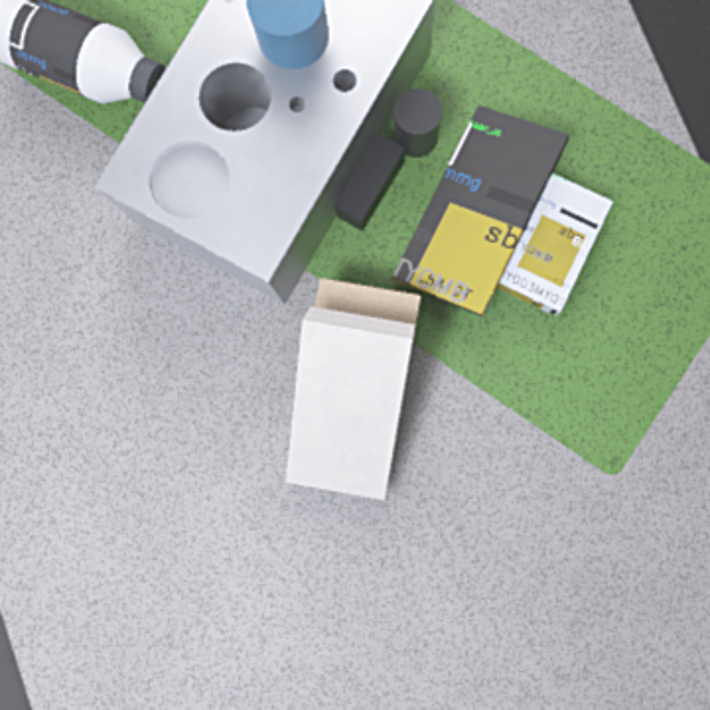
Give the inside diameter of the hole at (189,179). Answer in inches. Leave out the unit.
2
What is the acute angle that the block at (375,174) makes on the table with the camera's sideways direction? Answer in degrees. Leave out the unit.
59
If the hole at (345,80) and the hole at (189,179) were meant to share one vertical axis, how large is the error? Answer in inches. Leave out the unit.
5
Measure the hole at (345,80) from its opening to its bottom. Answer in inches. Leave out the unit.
1
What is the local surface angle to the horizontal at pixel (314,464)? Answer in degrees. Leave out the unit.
34
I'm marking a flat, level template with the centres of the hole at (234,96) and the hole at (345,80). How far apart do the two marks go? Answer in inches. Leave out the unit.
3
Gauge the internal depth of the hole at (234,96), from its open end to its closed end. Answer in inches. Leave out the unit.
3
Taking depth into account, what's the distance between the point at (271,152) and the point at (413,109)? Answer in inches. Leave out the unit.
4
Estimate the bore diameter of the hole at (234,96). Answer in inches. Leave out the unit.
2
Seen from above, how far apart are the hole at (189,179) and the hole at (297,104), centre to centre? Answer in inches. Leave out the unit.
3
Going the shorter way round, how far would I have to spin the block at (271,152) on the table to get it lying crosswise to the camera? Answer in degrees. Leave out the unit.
61
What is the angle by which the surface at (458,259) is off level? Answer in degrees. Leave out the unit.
15
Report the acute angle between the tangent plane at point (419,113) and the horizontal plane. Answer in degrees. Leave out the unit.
0
